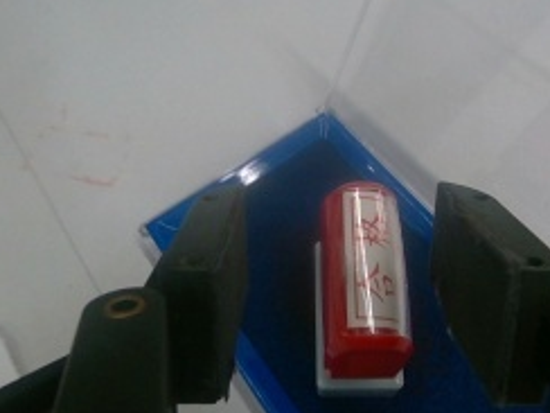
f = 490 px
Q1. Between the point at x=512, y=314 and the point at x=431, y=312, which is further from where the shot was taken?
Options: the point at x=512, y=314 | the point at x=431, y=312
A1. the point at x=431, y=312

Q2. Which of these is closer to the viewer: the blue-lined case located at x=282, y=231 or the point at x=107, y=104?
Options: the point at x=107, y=104 | the blue-lined case located at x=282, y=231
A2. the blue-lined case located at x=282, y=231

Q3. Which is nearer in depth, the point at x=433, y=391 or the point at x=519, y=77?
Options: the point at x=519, y=77 | the point at x=433, y=391
A3. the point at x=433, y=391

Q4. What is the depth value of the point at x=397, y=104?
Options: 35cm | 21cm | 13cm
A4. 21cm

Q5. How far away does the point at x=506, y=256 sit from the point where this was shot?
Options: 4cm | 7cm | 15cm | 2cm
A5. 7cm

Q6. Find the distance between the blue-lined case located at x=282, y=231 and the point at x=506, y=256.
Options: 10cm | 5cm
A6. 10cm

Q7. If you measured straight from the point at x=431, y=312 to the point at x=512, y=314 with a ruler, what would you get?
Options: 5cm | 21cm | 8cm | 13cm
A7. 8cm

